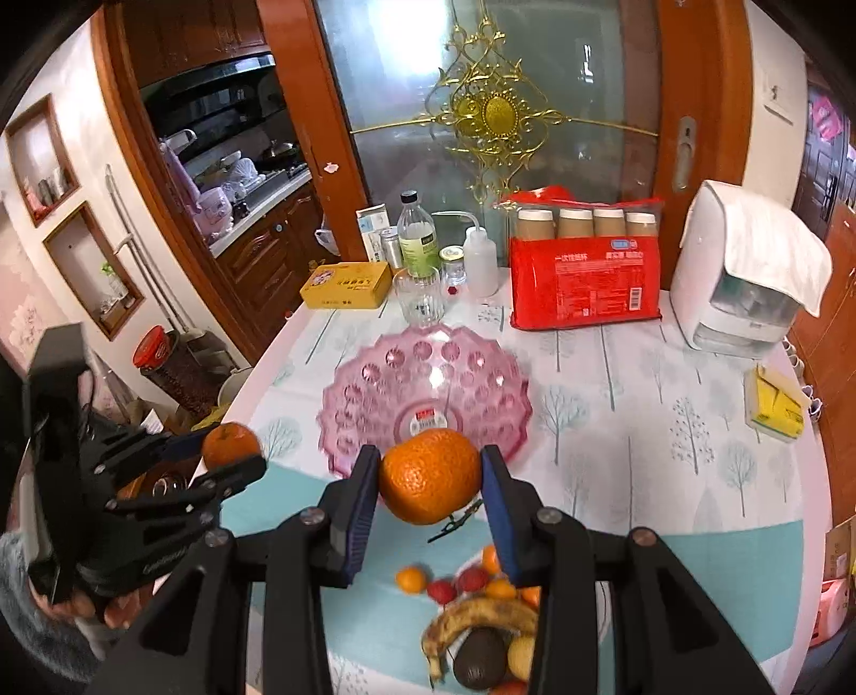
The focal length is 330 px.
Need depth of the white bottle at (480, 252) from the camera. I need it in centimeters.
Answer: 55.3 centimeters
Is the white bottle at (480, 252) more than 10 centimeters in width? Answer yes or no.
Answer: no
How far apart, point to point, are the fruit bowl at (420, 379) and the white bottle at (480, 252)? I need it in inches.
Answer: 10.0 inches
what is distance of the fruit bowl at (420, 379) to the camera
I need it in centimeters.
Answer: 50.0 centimeters
